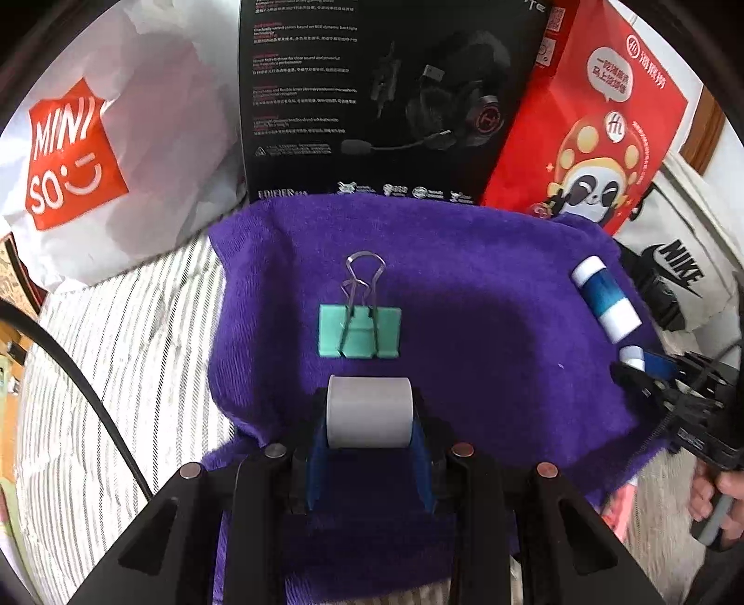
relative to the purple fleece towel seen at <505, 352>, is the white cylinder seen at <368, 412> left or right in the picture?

left

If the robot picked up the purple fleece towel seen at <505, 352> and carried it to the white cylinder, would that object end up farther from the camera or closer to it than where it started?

closer

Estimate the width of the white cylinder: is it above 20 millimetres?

yep

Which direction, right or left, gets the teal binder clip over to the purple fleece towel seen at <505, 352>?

right

